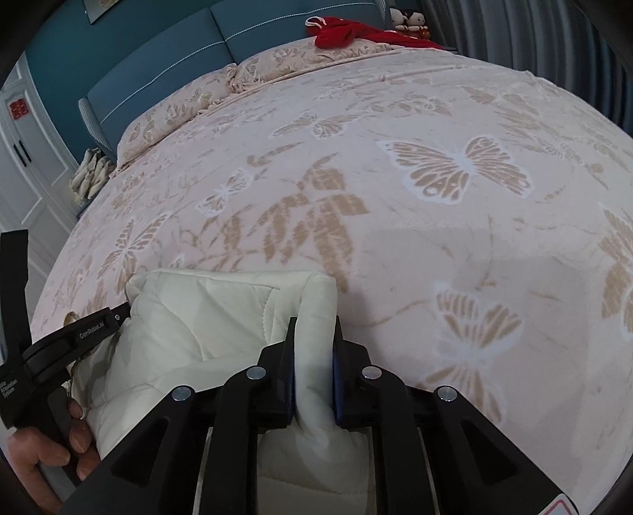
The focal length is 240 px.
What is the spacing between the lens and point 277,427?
0.201ft

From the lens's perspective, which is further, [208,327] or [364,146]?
[364,146]

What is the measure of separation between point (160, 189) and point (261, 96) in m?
0.455

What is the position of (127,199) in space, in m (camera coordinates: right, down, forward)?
(-0.421, -0.148, 0.405)

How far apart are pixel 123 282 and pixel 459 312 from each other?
293 millimetres

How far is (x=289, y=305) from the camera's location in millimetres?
126

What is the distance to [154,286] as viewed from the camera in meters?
0.169

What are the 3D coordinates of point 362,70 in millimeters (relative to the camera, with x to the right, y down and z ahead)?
(122, -540, 512)

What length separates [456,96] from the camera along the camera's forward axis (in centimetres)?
26.3

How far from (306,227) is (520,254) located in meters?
0.135

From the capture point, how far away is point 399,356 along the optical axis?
0.313 ft

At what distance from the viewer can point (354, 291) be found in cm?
12.1

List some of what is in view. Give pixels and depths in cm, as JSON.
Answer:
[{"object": "jacket", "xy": [206, 317], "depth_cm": 13.9}]

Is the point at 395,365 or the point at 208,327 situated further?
the point at 208,327

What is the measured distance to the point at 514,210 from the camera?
0.120m

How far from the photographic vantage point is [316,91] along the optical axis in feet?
1.392

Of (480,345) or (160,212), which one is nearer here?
(480,345)

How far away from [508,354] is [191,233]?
0.248 metres
